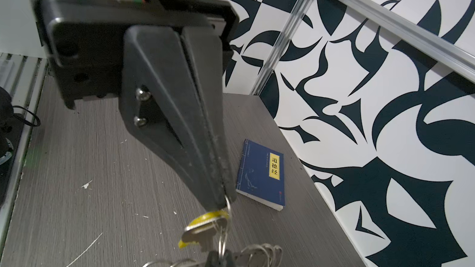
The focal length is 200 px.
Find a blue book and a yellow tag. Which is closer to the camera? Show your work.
Blue book: pixel (260, 175), depth ≈ 55.4 cm
Yellow tag: pixel (274, 159), depth ≈ 61.4 cm
Compare the depths: 55.4 < 61.4
Closer: blue book
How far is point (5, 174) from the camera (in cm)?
35.0
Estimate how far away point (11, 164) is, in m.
0.363
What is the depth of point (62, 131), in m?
0.448
